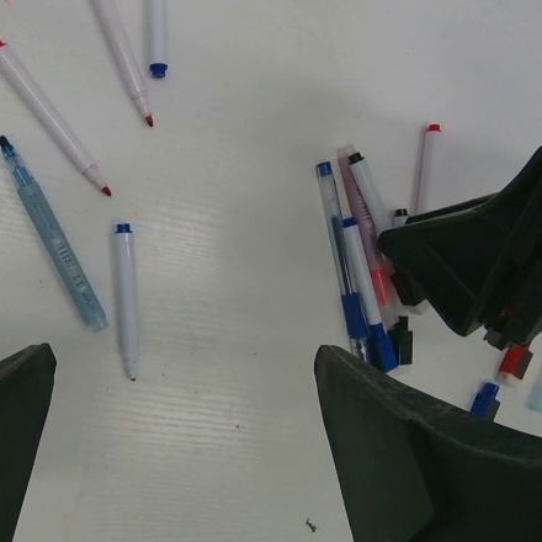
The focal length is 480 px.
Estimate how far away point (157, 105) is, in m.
0.258
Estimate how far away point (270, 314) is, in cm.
29.4
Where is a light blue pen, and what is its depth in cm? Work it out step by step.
Location: (33, 200)
Edges: (1, 137), (100, 330)
Span in pixels = sqrt((100 - 1)^2 + (330 - 137)^2) = 217 px
Physical span ≈ 10.5 cm
Depth = focal length * physical span / span in pixels = 480 * 10.5 / 217 = 23.2 cm
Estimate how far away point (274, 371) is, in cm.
29.8
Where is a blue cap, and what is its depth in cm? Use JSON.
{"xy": [157, 68], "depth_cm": 25.2}
